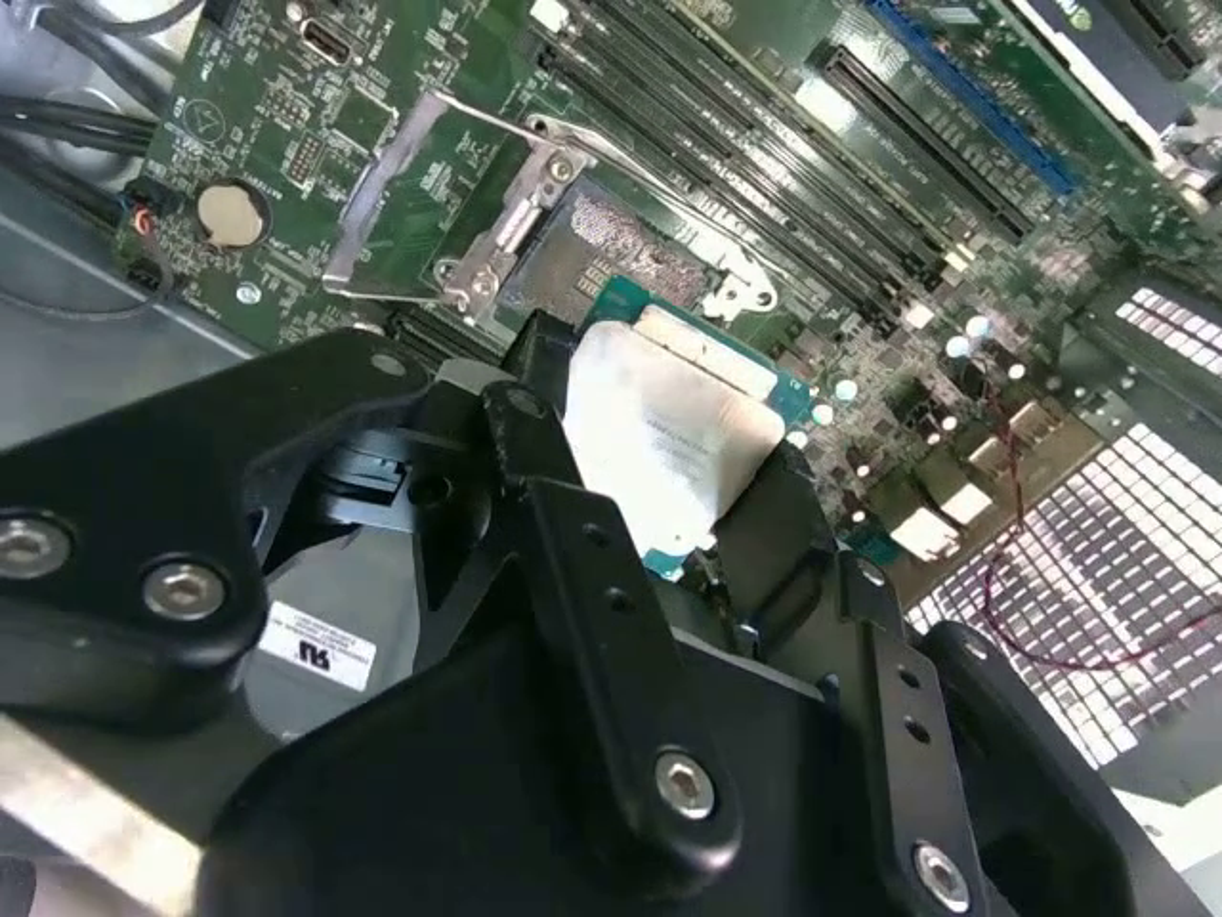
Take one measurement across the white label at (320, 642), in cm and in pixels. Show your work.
Real span ~ 1.3 cm
Edge pixels: (309, 668), (328, 625)
Span in the image = sqrt((328 - 309)**2 + (668 - 625)**2) = 47 px
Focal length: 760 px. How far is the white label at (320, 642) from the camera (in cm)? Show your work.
Distance = focal length * real span / span in the image = 760 * 1.3 / 47 = 21.0 cm
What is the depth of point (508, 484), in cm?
9.6
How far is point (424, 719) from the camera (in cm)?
6.7
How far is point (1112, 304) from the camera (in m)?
0.260
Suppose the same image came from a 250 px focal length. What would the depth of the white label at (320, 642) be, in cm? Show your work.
Distance = focal length * real span / span in the image = 250 * 1.3 / 47 = 6.9 cm
